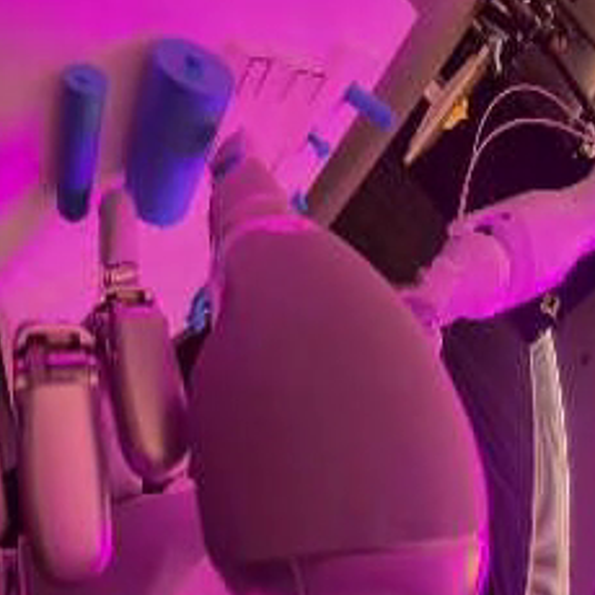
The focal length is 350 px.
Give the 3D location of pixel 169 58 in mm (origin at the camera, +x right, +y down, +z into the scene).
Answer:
(-41, -68, 104)

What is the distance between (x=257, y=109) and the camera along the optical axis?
17.6cm

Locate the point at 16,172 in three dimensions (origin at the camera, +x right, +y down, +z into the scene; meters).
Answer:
(-0.096, -0.036, 0.091)

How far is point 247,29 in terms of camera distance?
146mm

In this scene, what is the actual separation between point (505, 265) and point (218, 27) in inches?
17.39

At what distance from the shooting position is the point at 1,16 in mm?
56

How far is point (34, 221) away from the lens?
4.46 inches

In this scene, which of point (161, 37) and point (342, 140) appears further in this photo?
point (342, 140)

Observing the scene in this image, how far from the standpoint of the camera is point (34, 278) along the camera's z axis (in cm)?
13.5

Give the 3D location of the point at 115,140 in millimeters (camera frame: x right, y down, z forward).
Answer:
(-74, -54, 125)

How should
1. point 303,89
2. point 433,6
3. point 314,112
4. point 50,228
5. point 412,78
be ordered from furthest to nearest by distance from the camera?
1. point 412,78
2. point 433,6
3. point 314,112
4. point 303,89
5. point 50,228

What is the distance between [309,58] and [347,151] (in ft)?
0.988

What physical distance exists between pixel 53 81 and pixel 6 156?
2.7 cm

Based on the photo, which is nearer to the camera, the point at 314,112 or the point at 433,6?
the point at 314,112

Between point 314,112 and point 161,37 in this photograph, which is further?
point 314,112

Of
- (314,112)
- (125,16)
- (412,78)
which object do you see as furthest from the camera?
(412,78)

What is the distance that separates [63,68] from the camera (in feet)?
0.273

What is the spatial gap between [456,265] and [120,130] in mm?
435

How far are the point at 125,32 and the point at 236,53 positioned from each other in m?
0.063

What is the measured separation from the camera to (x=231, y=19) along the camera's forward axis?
13.3cm

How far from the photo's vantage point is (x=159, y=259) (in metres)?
0.235

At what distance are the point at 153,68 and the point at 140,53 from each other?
0.013m

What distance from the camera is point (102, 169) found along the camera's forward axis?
0.424ft
